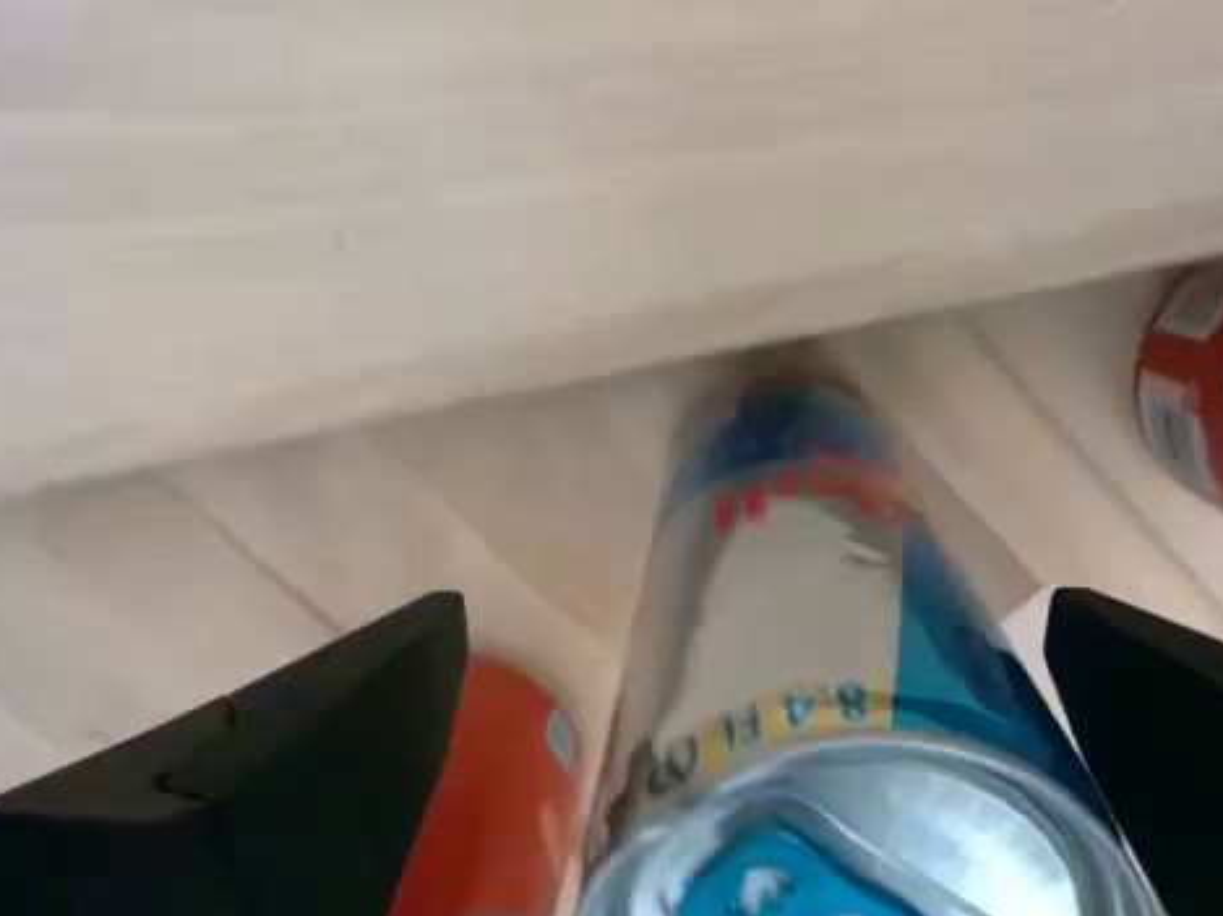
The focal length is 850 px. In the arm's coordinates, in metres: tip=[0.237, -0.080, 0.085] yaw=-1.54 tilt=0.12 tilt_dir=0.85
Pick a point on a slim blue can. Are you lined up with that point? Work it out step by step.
Slim blue can: at (809, 705)
Where the gripper would land: (767, 618)
Offset right in the image ≈ 0.004 m
Offset up in the image ≈ 0.007 m (measured in the arm's xy plane; from this camera angle, the point appears below the landing spot)
Image right, in the arm's axes = (cos(yaw), sin(yaw)) = (cos(-1.54), sin(-1.54)) = (0.031, -1.000)
Image up, in the arm's axes = (-sin(yaw), cos(yaw)) = (1.000, 0.031)
Move = offset right × image right + offset up × image up = 0.004 × (0.031, -1.000) + 0.007 × (1.000, 0.031) = (0.007, -0.004) m
Goal = tip + move = (0.237, -0.080) + (0.007, -0.004) = (0.244, -0.084) m
Distance to move = √(0.007² + (-0.004)²) = 0.008 m
Lined up (within 0.02 m)? 0.008 < 0.02, so yes
